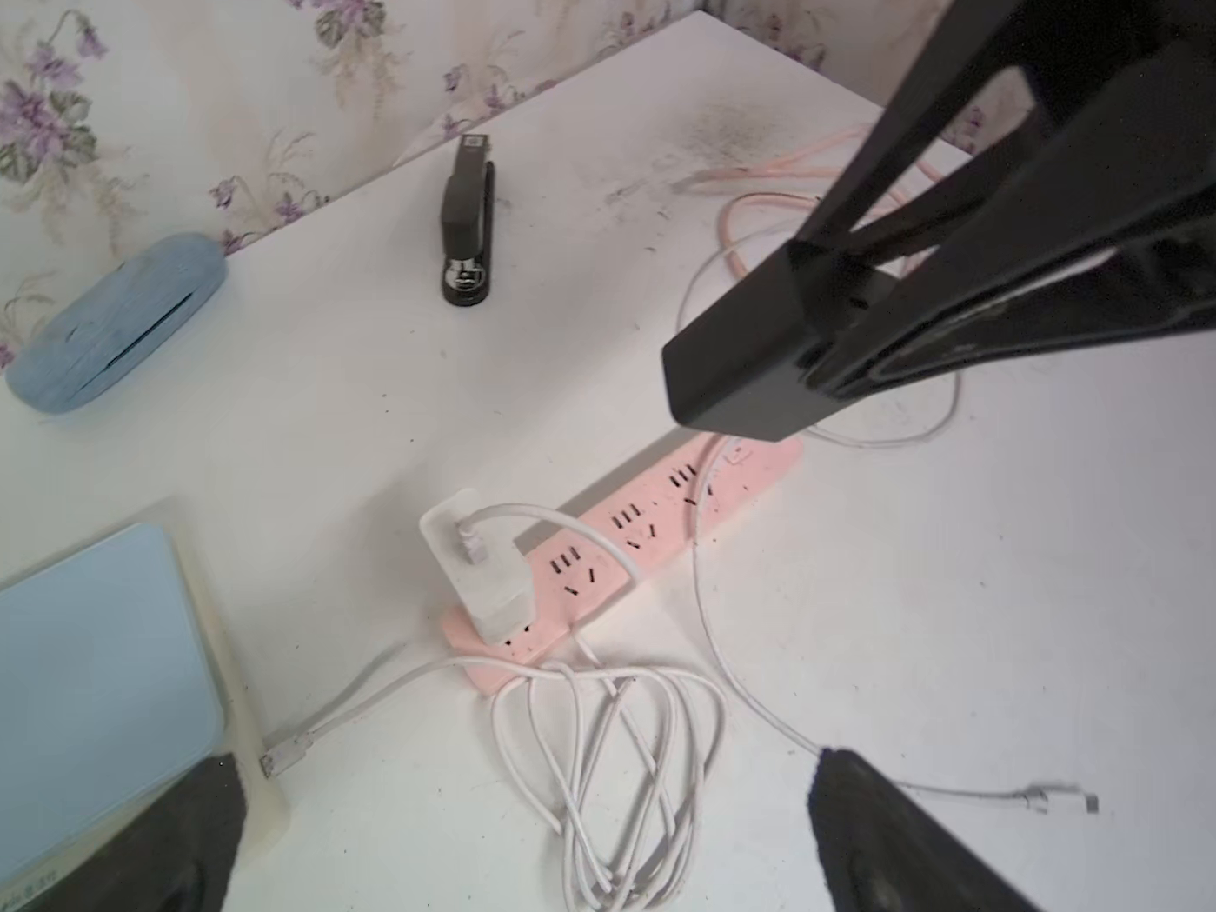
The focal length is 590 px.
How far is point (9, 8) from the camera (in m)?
0.34
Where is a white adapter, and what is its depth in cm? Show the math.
Position in the image: (489, 581)
Edges: (452, 584), (516, 548)
Apparent span = √((516 − 452)² + (584 − 548)²) = 73 px
Real span ≈ 3.1 cm
Depth = focal length × real span ÷ apparent span = 590 × 3.1 ÷ 73 = 25.1 cm
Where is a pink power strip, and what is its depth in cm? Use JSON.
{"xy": [646, 515], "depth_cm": 32.6}
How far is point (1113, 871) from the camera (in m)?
0.27
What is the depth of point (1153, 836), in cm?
27.6
